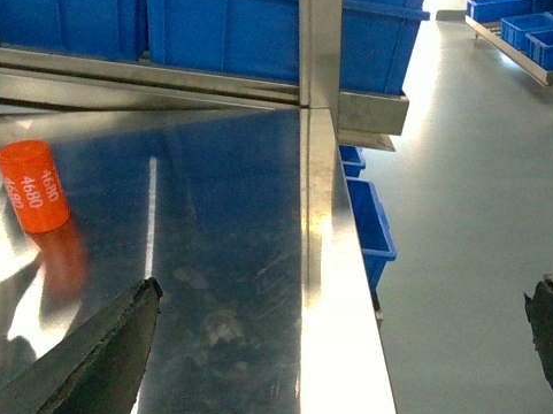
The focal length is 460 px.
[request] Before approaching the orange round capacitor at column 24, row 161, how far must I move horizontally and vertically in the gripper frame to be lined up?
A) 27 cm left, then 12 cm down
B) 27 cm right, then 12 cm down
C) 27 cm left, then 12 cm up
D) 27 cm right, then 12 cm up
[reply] A
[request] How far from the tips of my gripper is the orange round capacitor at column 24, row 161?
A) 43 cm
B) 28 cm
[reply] A
